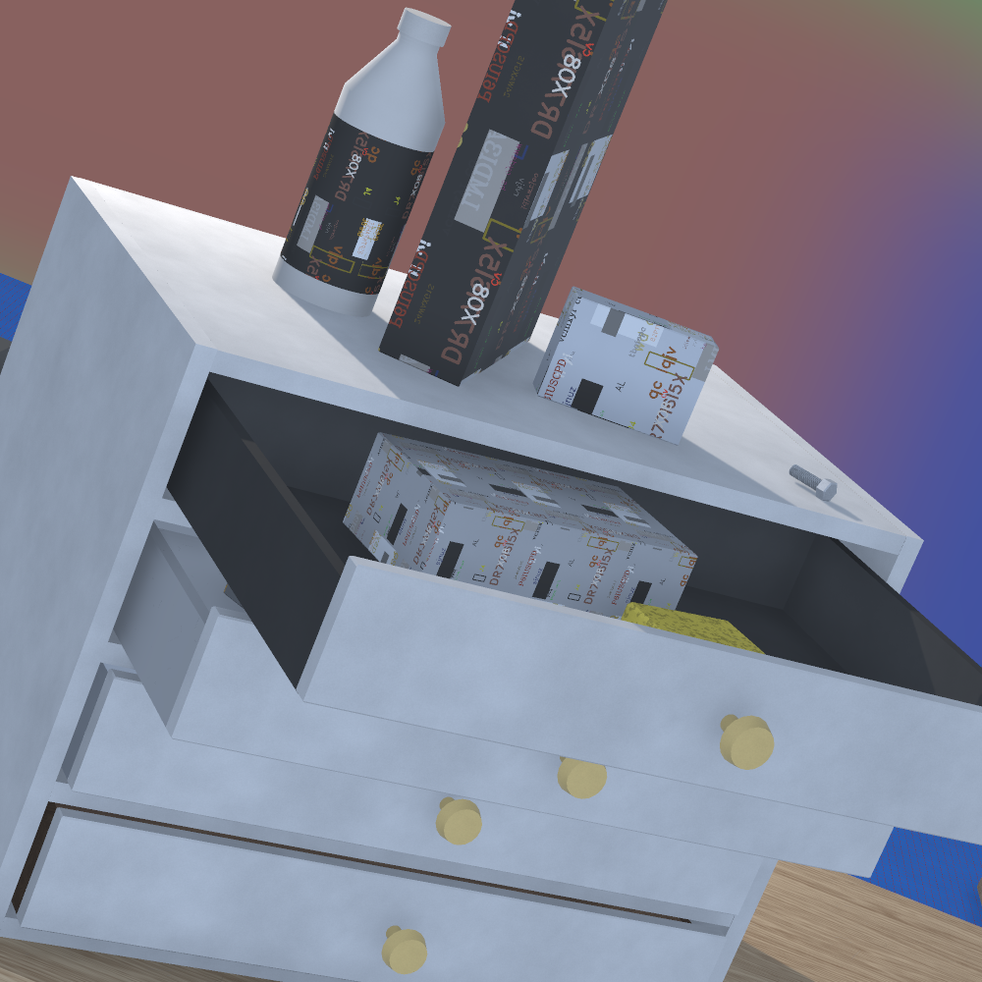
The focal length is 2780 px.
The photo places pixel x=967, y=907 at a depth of 4.8 metres.
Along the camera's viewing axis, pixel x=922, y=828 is 1.5 metres out.
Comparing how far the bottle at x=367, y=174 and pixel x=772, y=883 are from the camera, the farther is pixel x=772, y=883.
